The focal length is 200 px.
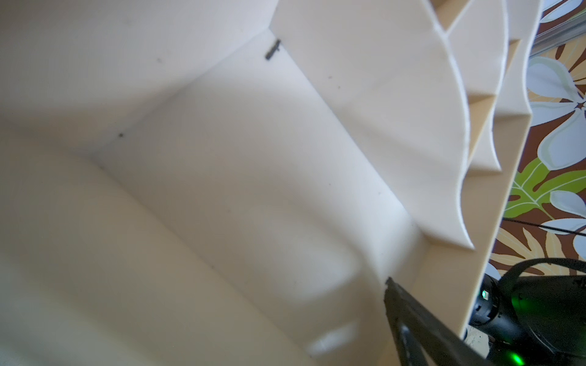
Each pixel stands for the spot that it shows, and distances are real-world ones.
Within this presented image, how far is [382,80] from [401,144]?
0.091 ft

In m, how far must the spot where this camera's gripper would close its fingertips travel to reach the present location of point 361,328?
0.037

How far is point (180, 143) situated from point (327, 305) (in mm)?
87

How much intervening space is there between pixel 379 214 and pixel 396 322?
0.045m

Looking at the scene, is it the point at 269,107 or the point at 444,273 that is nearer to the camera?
the point at 269,107

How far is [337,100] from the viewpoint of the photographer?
9.2 cm

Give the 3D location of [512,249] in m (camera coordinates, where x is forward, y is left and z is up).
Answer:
(0.553, -0.600, -0.176)

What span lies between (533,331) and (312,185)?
269mm

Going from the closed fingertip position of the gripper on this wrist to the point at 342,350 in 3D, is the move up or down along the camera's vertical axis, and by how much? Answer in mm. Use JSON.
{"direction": "down", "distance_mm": 22}

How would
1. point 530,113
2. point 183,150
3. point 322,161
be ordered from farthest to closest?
point 530,113 → point 322,161 → point 183,150

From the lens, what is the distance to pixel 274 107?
0.085 m

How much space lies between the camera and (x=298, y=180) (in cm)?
9.0

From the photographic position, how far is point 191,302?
0.065m

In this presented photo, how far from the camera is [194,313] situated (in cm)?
6.4

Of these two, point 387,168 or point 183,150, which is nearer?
point 183,150

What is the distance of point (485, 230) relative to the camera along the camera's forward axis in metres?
0.112

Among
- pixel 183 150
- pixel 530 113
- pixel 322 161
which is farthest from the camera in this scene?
pixel 530 113

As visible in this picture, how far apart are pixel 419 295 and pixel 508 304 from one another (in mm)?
187

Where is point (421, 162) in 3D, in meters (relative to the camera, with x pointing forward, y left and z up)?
(0.086, -0.055, 0.007)

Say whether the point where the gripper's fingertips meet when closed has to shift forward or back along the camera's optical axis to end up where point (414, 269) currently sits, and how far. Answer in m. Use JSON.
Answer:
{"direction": "forward", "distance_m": 0.020}

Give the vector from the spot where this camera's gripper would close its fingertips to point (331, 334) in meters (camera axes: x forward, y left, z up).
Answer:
(-0.004, -0.018, -0.014)

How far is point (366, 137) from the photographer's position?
0.097 m

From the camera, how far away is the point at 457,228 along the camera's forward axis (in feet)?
0.326

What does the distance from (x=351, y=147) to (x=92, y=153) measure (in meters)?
0.099

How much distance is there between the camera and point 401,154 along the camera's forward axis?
0.091 metres

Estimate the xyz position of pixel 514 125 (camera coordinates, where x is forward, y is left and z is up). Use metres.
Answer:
(0.142, -0.156, 0.036)

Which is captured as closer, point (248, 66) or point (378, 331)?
point (248, 66)
